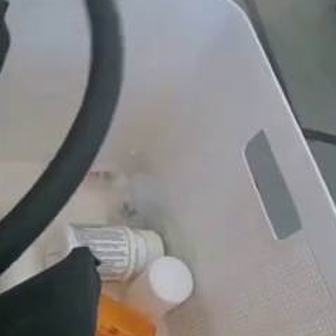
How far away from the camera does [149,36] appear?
0.374 meters

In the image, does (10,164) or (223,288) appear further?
(10,164)

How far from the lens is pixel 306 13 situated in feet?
9.723

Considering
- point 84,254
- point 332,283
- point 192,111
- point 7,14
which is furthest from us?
point 192,111

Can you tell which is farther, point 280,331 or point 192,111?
point 192,111

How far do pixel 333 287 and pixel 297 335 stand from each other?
1.74 inches

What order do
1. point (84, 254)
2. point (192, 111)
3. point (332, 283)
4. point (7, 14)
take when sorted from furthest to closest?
1. point (192, 111)
2. point (7, 14)
3. point (332, 283)
4. point (84, 254)

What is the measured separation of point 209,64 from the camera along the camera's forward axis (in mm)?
389

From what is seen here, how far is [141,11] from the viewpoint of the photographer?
0.354m

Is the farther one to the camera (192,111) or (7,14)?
(192,111)

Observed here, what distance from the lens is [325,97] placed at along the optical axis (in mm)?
2491

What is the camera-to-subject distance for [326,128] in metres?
2.329

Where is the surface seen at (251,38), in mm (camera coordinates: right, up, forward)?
(64, 97, 350)

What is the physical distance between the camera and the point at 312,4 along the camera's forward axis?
10.060 ft

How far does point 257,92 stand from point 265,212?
0.089 m

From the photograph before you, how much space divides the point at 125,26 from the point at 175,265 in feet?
0.636

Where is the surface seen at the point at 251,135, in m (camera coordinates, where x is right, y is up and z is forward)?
(0.063, 0.024, 0.341)

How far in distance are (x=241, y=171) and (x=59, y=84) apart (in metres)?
0.170

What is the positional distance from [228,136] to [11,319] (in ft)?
0.994

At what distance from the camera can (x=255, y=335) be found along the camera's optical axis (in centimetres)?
31.8

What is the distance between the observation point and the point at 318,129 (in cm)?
228.6

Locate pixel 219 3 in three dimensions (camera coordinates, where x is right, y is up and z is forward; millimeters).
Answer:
(41, 127, 360)

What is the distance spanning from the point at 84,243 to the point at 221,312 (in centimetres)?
12.3
